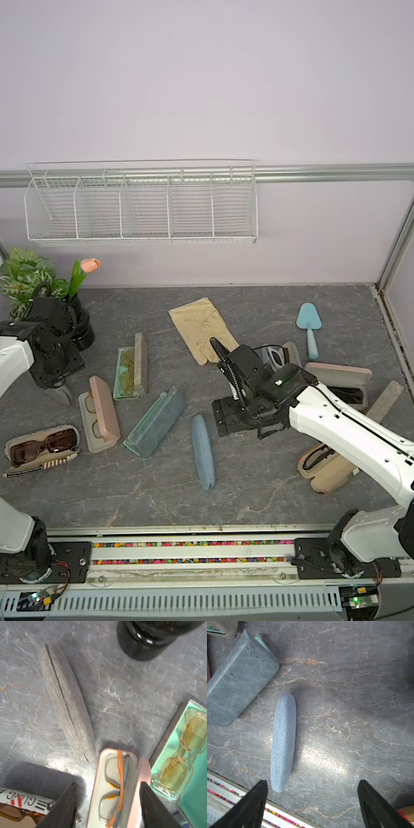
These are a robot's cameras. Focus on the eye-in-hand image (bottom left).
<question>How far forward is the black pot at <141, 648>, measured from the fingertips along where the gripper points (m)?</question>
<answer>0.131 m</answer>
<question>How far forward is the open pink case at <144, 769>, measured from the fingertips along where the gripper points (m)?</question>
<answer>0.044 m</answer>
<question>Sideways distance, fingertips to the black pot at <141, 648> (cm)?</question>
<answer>right by 5.1 cm</answer>
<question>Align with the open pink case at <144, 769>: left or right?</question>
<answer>right</answer>
